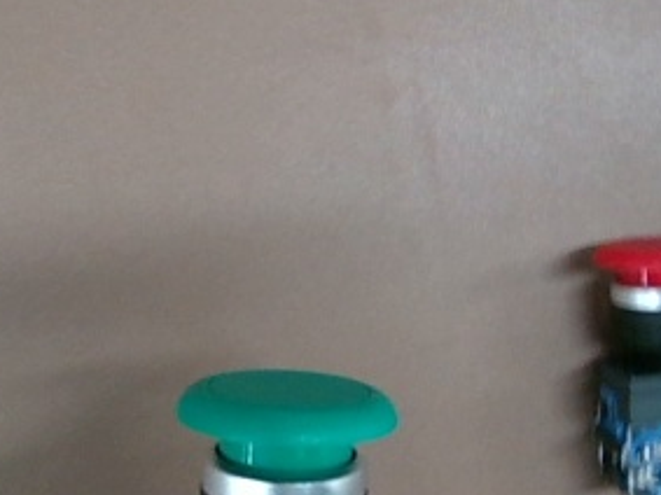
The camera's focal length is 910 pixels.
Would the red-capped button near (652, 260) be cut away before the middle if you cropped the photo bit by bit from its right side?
Yes.
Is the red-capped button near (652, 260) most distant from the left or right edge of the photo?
Left.
